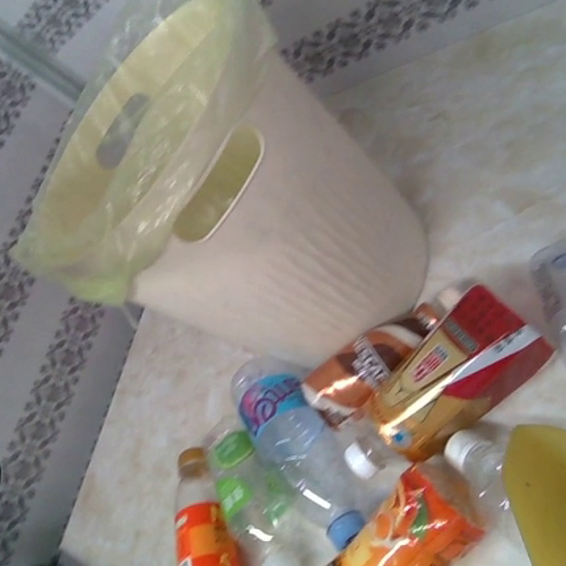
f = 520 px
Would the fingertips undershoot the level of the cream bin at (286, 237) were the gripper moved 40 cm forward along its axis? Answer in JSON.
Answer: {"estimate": false}
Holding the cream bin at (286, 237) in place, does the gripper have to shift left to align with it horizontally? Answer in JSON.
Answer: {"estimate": false}
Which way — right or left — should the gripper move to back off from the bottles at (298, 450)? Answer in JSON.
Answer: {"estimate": "left"}
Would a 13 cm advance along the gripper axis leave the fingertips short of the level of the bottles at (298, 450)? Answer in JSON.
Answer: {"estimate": true}
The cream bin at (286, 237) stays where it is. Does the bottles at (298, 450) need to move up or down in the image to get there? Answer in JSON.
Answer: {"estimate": "up"}
